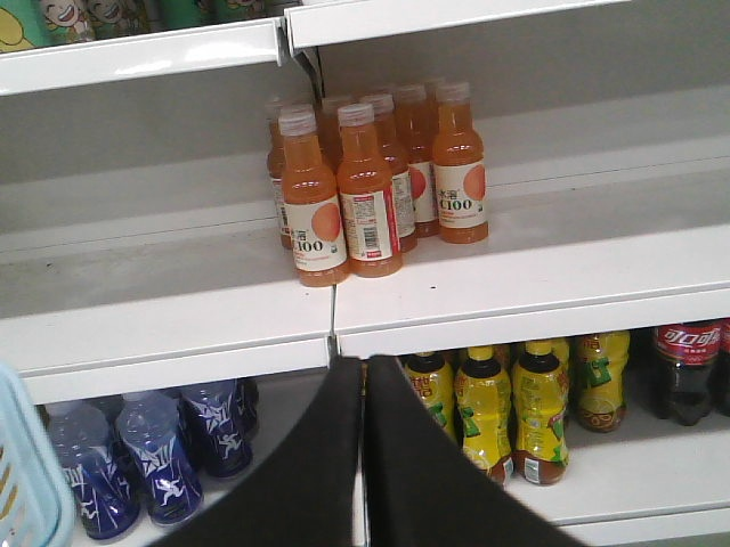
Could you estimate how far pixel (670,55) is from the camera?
801 mm.

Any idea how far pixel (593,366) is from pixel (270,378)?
539 mm.

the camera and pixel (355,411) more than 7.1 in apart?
Nope.

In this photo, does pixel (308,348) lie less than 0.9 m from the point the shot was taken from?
Yep.

